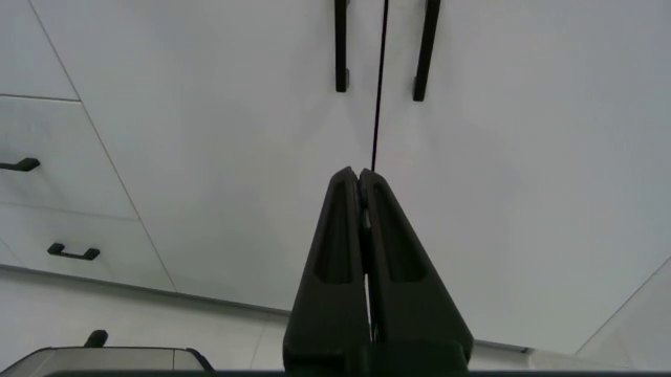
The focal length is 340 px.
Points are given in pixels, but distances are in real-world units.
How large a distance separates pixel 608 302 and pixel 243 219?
1.880ft

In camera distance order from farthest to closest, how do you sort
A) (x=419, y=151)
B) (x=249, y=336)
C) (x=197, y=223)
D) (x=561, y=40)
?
(x=249, y=336) > (x=197, y=223) > (x=419, y=151) > (x=561, y=40)

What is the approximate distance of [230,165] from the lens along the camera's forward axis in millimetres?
471

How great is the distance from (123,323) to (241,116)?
651 millimetres

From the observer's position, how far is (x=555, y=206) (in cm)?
42.4

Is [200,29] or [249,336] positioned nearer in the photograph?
[200,29]

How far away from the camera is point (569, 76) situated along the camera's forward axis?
1.062ft

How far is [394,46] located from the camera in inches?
13.09

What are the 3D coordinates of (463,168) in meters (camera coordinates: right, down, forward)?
(0.152, -0.031, 0.409)

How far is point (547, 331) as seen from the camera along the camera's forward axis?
600mm

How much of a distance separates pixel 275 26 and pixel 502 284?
1.594 ft

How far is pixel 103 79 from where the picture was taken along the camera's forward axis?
0.415m

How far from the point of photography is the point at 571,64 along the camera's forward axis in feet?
1.037

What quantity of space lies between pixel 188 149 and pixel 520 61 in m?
0.407

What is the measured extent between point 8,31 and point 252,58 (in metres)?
0.300

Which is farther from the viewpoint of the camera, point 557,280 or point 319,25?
point 557,280

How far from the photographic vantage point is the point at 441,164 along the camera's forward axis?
1.348 feet

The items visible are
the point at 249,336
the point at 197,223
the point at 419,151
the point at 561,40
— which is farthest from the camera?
the point at 249,336

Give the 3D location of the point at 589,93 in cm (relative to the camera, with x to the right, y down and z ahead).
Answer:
(24.6, -9.9, 33.0)

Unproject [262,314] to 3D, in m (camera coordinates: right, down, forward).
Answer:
(-0.170, 0.278, 0.793)

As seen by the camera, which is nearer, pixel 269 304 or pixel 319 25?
pixel 319 25

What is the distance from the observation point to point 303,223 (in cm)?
52.0

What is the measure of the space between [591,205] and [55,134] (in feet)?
2.398
